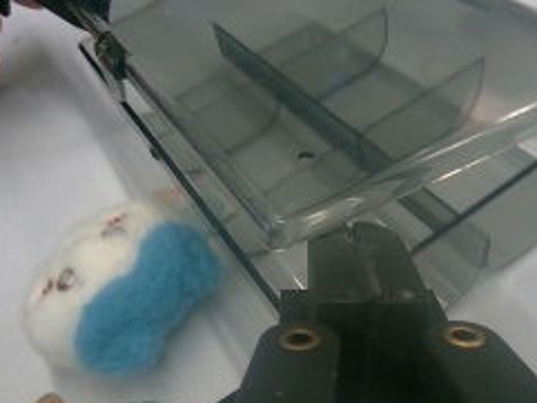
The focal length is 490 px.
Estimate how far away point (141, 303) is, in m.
0.15
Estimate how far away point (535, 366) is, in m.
0.14
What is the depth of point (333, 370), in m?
0.07
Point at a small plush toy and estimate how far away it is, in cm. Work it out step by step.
Position in the image: (130, 272)
Edges: (56, 367), (174, 221)
Size in pixels = √((174 − 56)² + (367 − 221)²) = 188 px
True size ≈ 5.7 cm
Distance from the camera = focal length × true size / size in pixels = 490 × 5.7 / 188 = 14.9 cm
